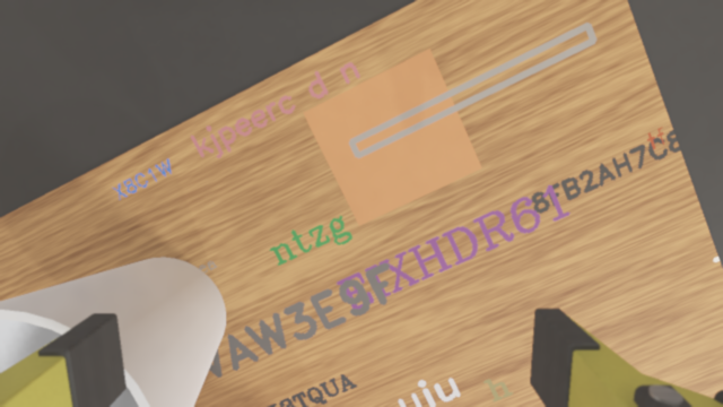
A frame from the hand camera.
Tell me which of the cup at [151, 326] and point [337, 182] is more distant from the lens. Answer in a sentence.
Of the cup at [151, 326] and point [337, 182], the one sitting further away is point [337, 182].
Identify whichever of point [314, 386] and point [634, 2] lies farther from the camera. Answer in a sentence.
Of point [314, 386] and point [634, 2], the camera is farther from point [314, 386].
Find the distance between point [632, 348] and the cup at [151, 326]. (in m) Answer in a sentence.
The distance of point [632, 348] from the cup at [151, 326] is about 0.23 m.
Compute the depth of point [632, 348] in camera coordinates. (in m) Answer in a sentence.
Relative to the camera, point [632, 348] sits at a depth of 0.21 m.
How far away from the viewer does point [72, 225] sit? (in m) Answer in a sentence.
By my estimate, point [72, 225] is 0.21 m from the camera.
